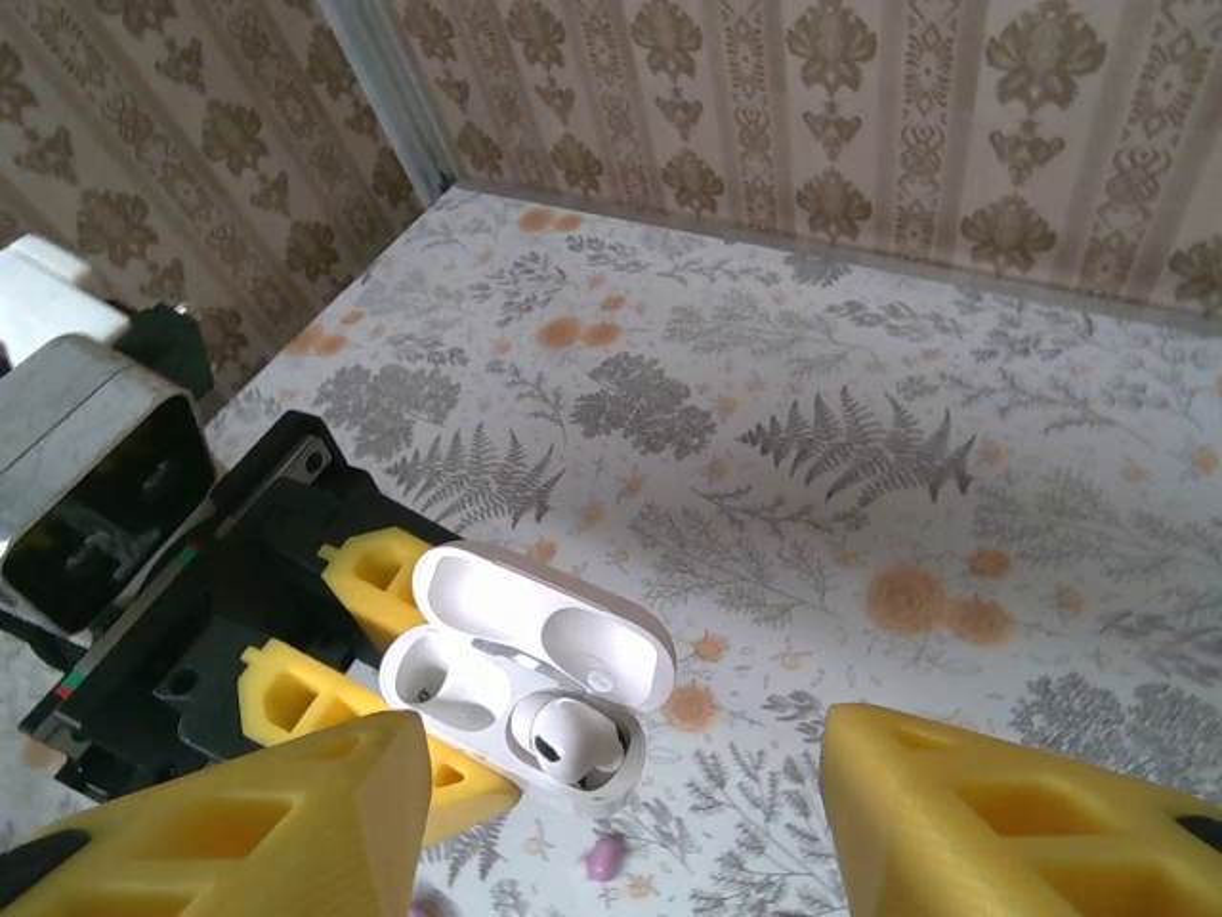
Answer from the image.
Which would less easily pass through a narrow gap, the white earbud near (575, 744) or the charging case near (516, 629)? the charging case
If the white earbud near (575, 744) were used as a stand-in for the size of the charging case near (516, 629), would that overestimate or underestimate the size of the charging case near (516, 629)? underestimate
